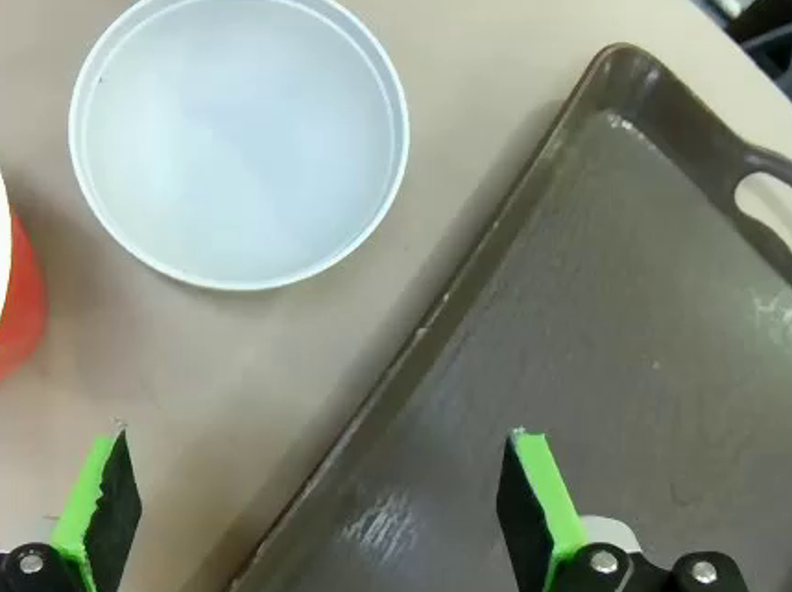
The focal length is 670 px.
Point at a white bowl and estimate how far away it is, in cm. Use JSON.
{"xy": [240, 137], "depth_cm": 26.2}
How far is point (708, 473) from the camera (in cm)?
26.2
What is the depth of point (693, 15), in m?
0.309
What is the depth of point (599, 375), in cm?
26.3
